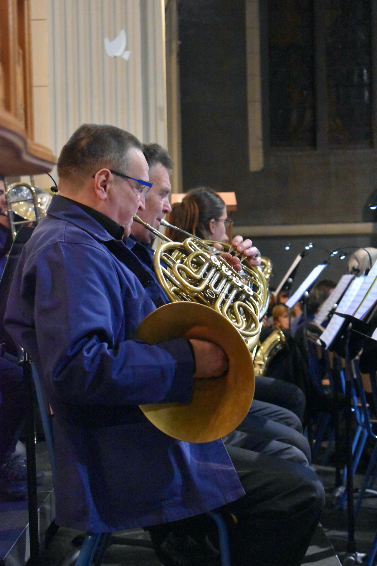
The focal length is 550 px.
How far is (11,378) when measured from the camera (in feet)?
7.29

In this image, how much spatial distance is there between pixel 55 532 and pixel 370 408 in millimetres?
1486

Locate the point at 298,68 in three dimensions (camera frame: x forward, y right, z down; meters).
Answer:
(9.73, 1.93, -3.78)

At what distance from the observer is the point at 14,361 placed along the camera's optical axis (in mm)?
2377

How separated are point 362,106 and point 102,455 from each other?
31.7 ft

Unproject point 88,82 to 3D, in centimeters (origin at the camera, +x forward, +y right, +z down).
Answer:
(376, -68, -136)

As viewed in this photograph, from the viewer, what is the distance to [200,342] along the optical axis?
45.5 inches

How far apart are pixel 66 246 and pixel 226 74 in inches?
352

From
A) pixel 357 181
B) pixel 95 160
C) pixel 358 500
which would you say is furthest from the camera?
pixel 357 181

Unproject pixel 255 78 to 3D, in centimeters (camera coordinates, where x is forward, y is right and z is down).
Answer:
(945, 114, -349)

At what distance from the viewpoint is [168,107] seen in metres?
8.62

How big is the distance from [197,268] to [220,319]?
618 millimetres

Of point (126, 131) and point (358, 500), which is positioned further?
point (358, 500)

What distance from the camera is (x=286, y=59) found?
31.9ft

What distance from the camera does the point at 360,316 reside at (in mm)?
1809

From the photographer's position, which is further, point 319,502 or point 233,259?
point 233,259

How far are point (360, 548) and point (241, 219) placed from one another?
728 cm

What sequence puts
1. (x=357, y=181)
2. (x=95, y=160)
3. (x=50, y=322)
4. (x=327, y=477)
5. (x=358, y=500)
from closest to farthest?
(x=50, y=322) → (x=95, y=160) → (x=358, y=500) → (x=327, y=477) → (x=357, y=181)

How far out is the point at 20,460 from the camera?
243cm

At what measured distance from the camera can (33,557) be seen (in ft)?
5.29

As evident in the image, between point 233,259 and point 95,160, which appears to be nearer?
point 95,160

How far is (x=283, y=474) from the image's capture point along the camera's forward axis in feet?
4.28

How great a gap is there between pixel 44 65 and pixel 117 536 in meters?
3.02
